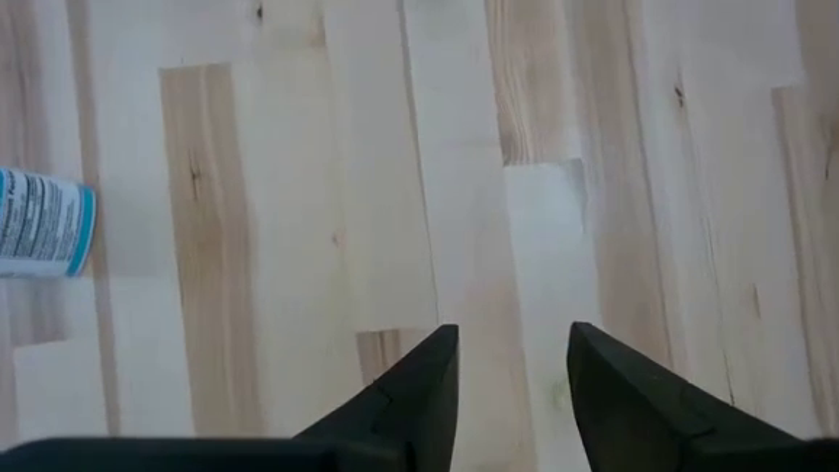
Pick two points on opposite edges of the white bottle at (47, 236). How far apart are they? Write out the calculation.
Real span ≈ 4.8 cm
Opposite edges: (47, 176), (47, 276)
Span in the image = 276 − 176 = 100 px
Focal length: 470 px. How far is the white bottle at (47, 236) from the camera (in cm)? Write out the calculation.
Distance = focal length × real span / span in the image = 470 × 4.8 / 100 = 22.6 cm
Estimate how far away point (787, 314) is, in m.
0.255
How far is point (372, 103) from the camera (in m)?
0.253
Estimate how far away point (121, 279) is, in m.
0.245
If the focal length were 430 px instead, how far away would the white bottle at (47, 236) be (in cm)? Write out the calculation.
Distance = focal length × real span / span in the image = 430 × 4.8 / 100 = 20.6 cm
